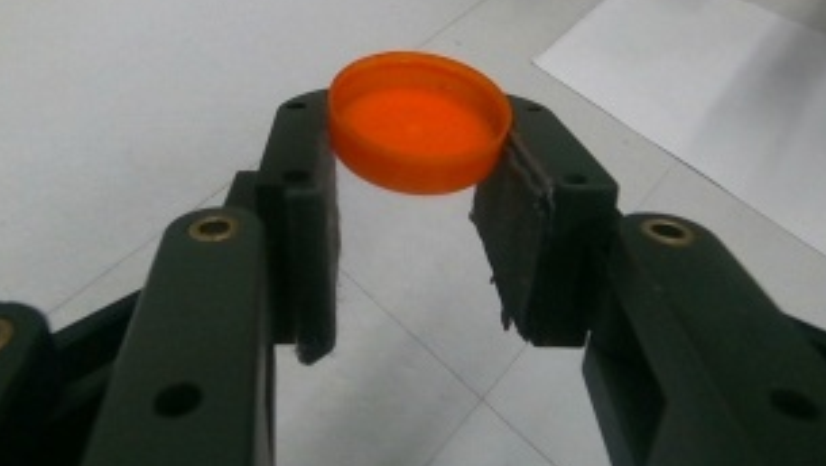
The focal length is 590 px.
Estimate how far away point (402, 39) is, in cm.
21.3
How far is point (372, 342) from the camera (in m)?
0.151
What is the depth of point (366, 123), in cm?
10.7
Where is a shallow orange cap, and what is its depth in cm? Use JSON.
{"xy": [418, 109], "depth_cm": 10.9}
